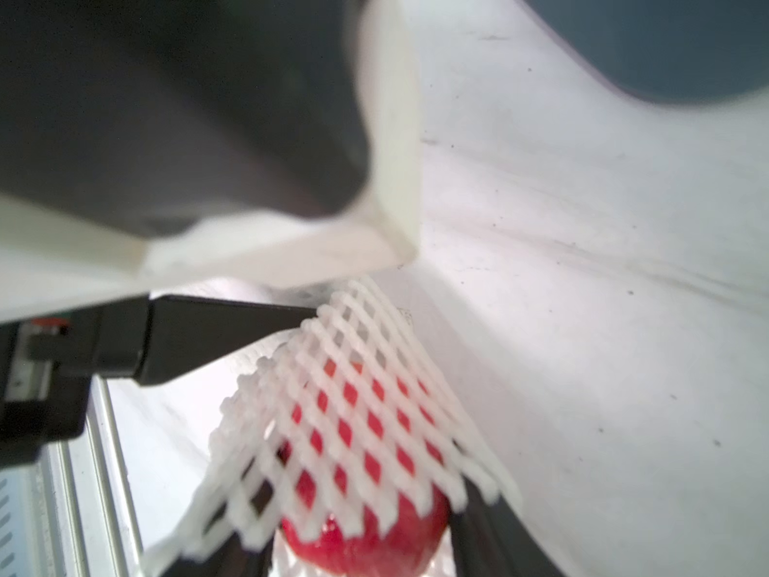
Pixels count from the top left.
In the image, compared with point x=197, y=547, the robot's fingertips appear higher.
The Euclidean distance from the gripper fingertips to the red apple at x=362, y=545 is 0.8 inches.
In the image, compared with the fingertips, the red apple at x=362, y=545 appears lower.
